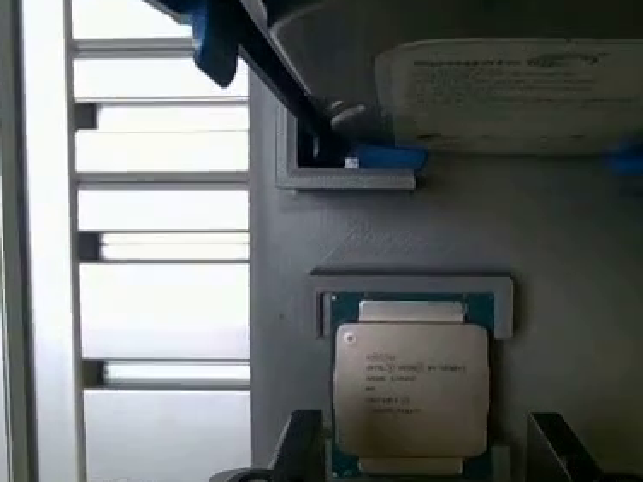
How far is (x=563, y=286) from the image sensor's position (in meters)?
0.185

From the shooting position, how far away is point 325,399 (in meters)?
0.191

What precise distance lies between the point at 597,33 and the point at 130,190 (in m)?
0.163

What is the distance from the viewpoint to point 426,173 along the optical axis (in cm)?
18.7

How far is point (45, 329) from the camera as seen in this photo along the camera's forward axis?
209 mm

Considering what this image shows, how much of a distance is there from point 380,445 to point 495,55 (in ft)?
0.418

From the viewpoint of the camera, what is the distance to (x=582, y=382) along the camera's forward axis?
0.186 meters

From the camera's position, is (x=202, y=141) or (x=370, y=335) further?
(x=202, y=141)

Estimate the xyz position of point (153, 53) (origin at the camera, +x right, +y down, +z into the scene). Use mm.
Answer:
(-49, -55, 201)

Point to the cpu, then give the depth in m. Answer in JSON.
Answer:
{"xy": [411, 392], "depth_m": 0.176}

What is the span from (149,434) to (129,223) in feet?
0.212

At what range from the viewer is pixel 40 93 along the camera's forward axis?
20.5cm

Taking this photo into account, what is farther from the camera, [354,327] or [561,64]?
[354,327]

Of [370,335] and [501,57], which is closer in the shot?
[501,57]

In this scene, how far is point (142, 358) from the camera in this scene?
20.8 centimetres

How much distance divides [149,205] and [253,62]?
0.125 meters

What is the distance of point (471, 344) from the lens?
0.175 meters

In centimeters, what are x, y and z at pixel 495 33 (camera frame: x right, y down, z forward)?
(1.7, -2.1, 6.6)
